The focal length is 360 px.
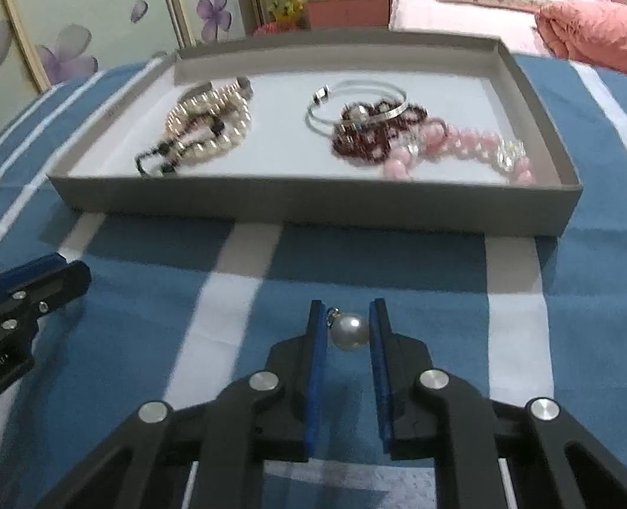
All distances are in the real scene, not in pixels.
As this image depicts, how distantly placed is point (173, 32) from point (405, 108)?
1.530 meters

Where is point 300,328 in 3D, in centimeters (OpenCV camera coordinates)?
(-0.6, 3.1, 15.1)

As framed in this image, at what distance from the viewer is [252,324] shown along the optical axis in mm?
156

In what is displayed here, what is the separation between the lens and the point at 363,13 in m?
1.555

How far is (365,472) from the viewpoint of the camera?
0.112 metres

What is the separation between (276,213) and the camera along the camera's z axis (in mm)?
180

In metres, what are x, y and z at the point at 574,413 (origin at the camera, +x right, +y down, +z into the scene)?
(0.099, 0.066, 0.105)

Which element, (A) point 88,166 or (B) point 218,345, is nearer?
(B) point 218,345

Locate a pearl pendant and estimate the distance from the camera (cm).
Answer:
(348,331), 11.6 cm

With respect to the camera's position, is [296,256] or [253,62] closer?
[296,256]

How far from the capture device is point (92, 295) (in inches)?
7.00

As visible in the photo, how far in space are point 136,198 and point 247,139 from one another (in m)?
0.089

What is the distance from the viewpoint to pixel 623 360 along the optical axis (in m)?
0.110

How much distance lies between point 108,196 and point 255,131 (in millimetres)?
112

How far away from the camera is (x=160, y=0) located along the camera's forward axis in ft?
3.732

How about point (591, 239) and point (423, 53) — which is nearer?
point (591, 239)

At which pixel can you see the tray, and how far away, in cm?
(314, 207), 17.0 cm

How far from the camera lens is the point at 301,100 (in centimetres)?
26.5

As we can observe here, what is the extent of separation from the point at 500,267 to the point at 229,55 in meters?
0.309
